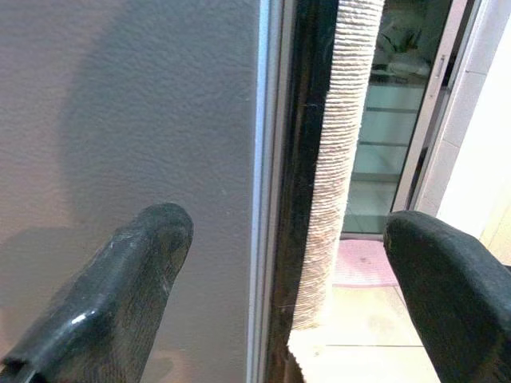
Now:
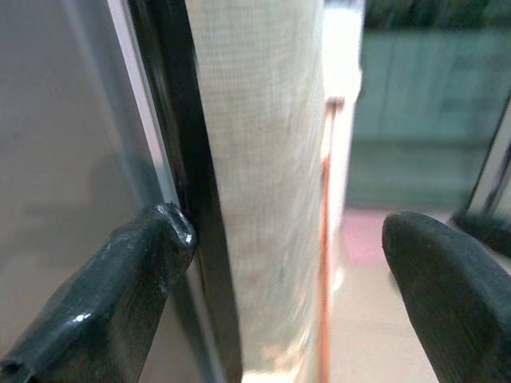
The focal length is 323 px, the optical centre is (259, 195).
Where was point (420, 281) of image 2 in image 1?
on the gripper
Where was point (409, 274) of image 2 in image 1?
on the gripper
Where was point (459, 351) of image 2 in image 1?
on the gripper
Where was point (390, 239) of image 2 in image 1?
on the gripper
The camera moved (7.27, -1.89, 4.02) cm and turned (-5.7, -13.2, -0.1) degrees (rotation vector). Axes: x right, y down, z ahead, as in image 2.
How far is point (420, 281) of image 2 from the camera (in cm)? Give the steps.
In image 1: it moves with the camera, so can't triangulate
Depth by eye ≈ 7.9 cm
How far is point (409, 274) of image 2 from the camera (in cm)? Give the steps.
In image 1: it moves with the camera, so can't triangulate
Depth by eye ≈ 8.4 cm
